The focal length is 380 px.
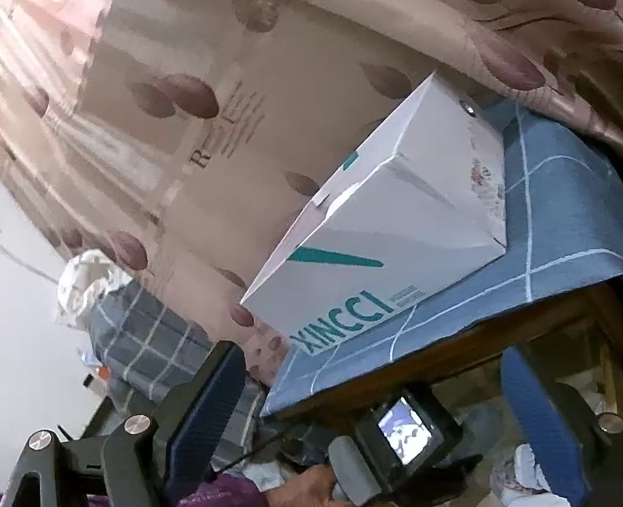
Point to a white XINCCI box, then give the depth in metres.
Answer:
[392,226], 0.276 metres

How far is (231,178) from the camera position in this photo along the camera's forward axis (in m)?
0.788

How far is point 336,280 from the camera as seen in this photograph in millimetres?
342

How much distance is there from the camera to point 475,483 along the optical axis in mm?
369

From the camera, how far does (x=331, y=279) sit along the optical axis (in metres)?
0.344

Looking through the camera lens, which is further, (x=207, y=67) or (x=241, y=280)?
(x=241, y=280)

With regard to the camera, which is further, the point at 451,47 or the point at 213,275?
the point at 213,275

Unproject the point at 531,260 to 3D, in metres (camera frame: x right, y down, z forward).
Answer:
(0.141, 0.005, 0.215)

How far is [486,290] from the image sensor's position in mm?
239

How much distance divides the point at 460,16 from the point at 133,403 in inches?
51.72

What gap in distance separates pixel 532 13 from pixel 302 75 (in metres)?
0.361

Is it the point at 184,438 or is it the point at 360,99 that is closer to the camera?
the point at 184,438

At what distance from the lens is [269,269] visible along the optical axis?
491 millimetres

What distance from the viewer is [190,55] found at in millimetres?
587

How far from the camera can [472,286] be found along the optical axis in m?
0.260

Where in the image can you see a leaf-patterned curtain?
[312, 9]

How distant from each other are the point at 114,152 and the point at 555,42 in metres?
0.908

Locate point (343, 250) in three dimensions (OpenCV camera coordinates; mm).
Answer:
(26, -2, 311)

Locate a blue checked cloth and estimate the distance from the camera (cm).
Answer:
(571, 219), 20.4 cm

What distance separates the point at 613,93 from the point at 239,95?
599 mm
